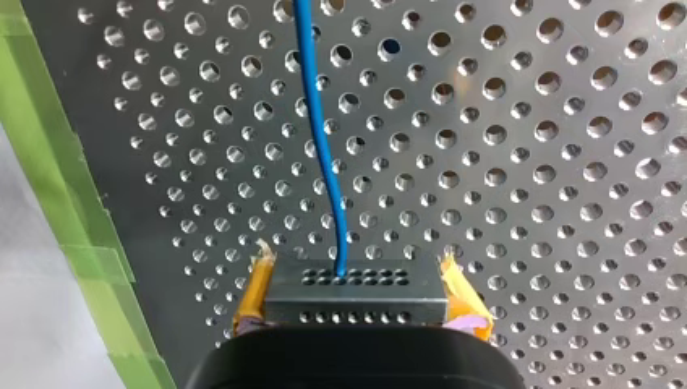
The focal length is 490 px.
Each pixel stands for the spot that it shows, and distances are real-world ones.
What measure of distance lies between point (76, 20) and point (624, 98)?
0.759ft

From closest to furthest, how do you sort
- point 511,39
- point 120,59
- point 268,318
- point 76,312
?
point 268,318, point 511,39, point 120,59, point 76,312

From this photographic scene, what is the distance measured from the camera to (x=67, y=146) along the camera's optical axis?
0.831 feet

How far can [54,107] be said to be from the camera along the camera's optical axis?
0.242 metres

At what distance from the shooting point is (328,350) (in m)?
0.081

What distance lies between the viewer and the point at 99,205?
270mm

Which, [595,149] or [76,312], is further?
[76,312]

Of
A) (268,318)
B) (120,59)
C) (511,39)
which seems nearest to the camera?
(268,318)

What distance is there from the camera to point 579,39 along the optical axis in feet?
0.597

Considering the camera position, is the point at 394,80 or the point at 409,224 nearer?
the point at 394,80

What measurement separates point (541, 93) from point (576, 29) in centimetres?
2.5

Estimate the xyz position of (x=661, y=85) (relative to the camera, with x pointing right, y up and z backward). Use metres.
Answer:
(0.119, 0.047, -0.185)

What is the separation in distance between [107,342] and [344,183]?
21.8 cm

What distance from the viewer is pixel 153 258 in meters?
0.284

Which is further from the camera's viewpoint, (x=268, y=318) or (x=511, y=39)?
(x=511, y=39)

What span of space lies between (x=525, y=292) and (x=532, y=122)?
0.091 meters

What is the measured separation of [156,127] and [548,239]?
0.636 feet

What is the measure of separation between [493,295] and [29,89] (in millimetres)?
253

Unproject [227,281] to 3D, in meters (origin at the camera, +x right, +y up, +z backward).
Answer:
(-0.068, -0.042, -0.282)

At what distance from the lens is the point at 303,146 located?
0.227 m

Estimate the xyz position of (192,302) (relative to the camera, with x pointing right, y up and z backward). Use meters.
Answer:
(-0.094, -0.057, -0.298)

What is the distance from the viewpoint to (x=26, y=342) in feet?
1.192

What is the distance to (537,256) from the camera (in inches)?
9.24
